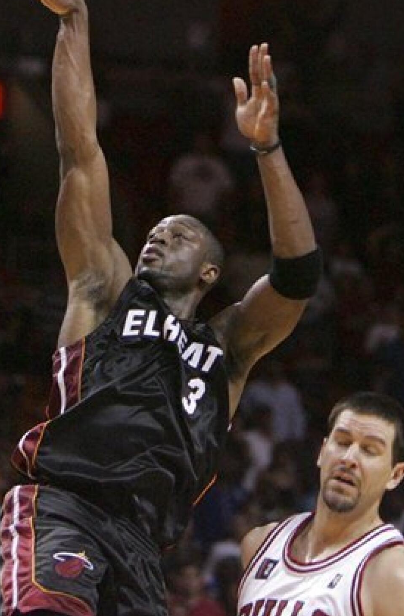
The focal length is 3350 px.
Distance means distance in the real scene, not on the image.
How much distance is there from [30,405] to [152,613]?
12108 millimetres

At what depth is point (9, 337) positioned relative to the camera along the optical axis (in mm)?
22379

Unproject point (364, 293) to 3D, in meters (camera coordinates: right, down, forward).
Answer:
(1.32, -0.12, 27.31)

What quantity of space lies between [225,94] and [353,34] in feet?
9.55

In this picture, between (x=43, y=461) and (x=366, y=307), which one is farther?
(x=366, y=307)

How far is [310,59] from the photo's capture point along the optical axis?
31202mm

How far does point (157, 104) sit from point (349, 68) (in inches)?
96.3

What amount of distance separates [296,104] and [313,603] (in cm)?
2169

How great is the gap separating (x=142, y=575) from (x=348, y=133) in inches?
859

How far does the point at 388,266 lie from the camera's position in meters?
28.8

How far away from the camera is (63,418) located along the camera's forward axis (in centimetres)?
1006

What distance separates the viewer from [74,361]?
33.8 ft

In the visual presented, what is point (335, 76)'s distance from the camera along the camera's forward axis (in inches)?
1239

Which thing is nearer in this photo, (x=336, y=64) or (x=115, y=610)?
(x=115, y=610)

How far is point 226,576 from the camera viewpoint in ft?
64.4

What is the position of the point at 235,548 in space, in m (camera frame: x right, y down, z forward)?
(0.20, 1.46, 20.30)

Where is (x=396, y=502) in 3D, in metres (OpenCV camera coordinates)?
(1.29, 1.29, 22.26)

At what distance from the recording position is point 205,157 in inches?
1109

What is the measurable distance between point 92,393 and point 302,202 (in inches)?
36.4

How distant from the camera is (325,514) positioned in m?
9.69
